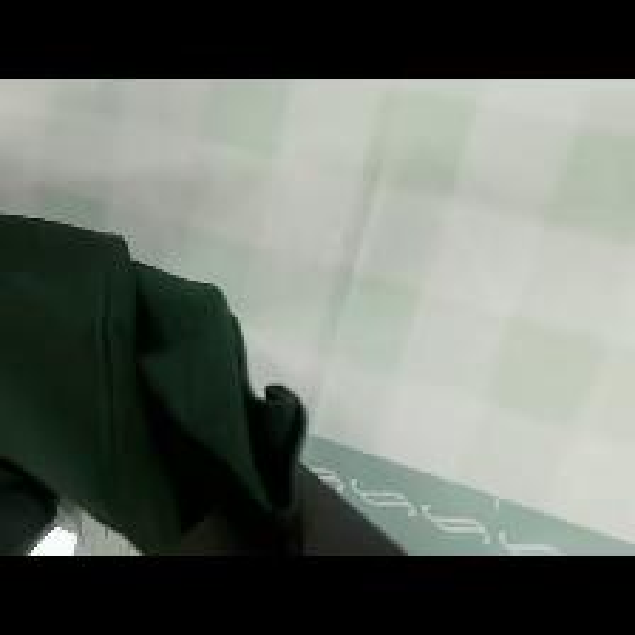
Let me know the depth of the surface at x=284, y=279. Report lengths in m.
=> Roughly 0.301 m
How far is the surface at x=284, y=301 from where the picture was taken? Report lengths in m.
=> Roughly 0.303 m
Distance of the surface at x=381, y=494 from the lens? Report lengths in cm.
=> Roughly 30.7 cm
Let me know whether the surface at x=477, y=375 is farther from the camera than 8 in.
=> Yep
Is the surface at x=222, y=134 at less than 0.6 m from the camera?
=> Yep
